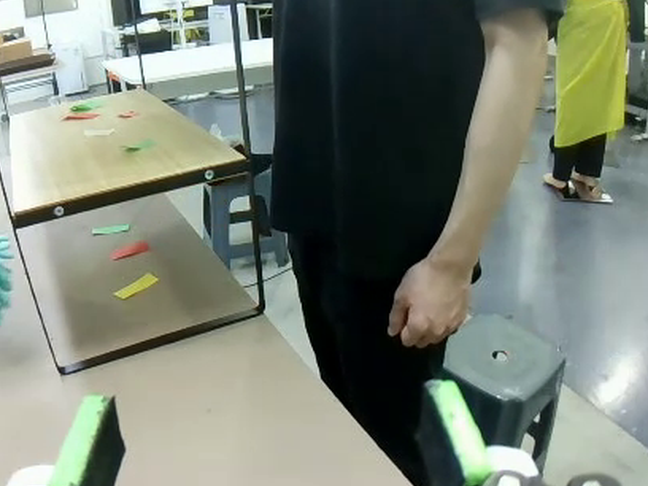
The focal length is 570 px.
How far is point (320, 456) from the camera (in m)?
0.396
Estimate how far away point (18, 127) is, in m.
0.697
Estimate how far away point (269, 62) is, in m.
2.012
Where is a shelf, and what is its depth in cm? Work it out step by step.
Pixel: (115, 153)
Endpoints: (10, 172), (198, 127)
Apparent span = √((198 − 10)² + (172 − 127)²) = 193 px
True span ≈ 20.2 cm
Distance = focal length × true span ÷ apparent span = 570 × 20.2 ÷ 193 = 59.7 cm
